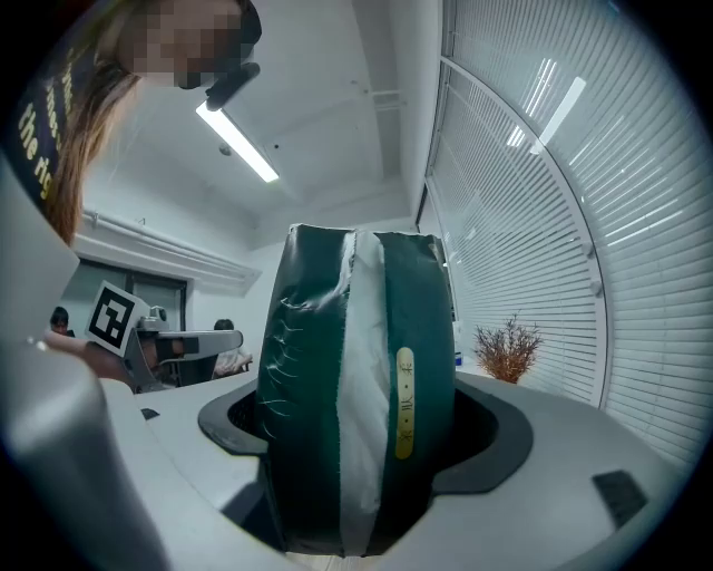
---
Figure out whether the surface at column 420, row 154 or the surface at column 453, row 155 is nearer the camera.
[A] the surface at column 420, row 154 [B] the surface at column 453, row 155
B
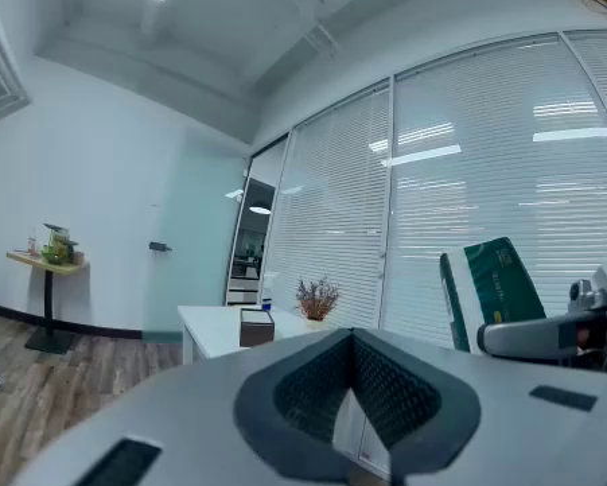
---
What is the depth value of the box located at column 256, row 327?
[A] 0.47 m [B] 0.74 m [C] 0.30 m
B
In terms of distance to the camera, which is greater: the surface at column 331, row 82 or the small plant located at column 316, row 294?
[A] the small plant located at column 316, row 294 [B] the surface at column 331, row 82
B
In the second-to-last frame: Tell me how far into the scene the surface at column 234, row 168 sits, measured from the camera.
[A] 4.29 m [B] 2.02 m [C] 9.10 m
B
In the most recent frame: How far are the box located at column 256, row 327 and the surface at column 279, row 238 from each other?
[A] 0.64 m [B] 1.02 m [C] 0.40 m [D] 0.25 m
B
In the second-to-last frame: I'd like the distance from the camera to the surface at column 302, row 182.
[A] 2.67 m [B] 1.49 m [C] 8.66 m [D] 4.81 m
A
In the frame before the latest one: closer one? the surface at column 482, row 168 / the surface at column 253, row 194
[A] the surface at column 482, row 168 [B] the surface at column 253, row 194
A
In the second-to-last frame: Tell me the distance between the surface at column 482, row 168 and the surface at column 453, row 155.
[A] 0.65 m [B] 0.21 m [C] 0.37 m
C
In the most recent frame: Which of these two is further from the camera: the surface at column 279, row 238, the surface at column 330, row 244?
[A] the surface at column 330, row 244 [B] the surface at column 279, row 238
B
